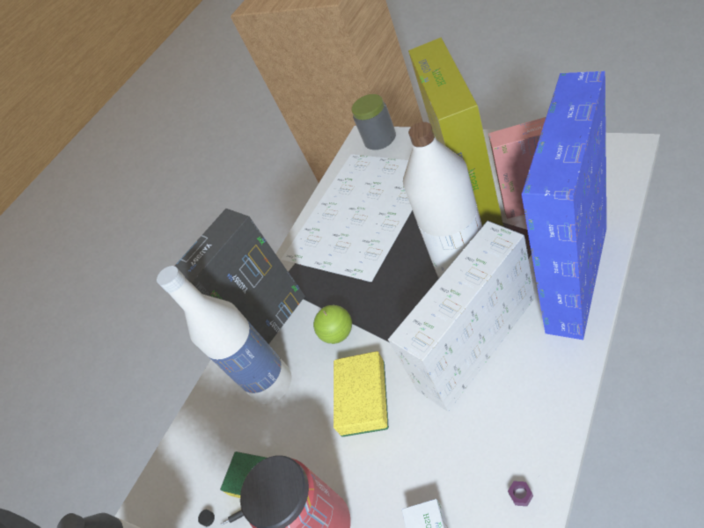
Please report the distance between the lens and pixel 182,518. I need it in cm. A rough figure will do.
84
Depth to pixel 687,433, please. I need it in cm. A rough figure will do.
152
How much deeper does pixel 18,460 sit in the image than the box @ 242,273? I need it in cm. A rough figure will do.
136
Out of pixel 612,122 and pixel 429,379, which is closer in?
pixel 429,379
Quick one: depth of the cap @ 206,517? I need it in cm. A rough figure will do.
82
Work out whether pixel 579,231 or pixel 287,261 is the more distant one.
pixel 287,261
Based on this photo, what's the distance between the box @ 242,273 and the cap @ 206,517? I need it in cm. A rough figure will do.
36
